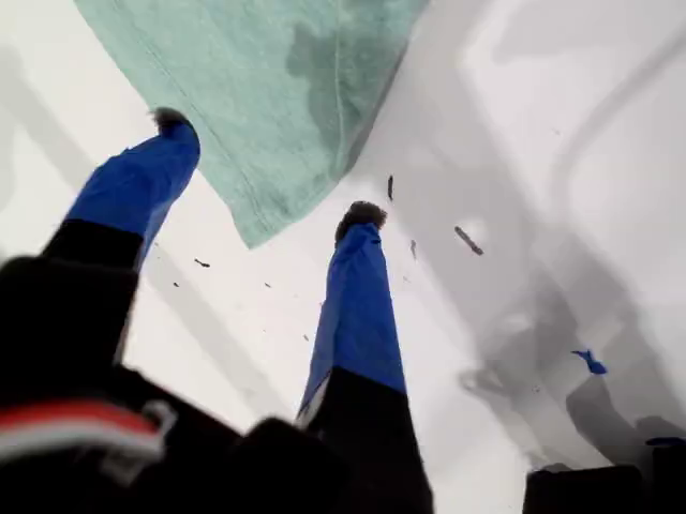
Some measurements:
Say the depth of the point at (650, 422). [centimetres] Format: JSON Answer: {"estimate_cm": 22}
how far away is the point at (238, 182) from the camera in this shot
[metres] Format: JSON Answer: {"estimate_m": 0.27}
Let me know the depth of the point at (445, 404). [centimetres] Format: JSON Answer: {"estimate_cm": 27}
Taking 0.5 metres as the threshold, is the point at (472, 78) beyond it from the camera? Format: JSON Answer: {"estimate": false}
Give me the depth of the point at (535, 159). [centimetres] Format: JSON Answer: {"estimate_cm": 20}
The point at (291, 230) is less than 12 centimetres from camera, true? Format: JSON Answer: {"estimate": false}
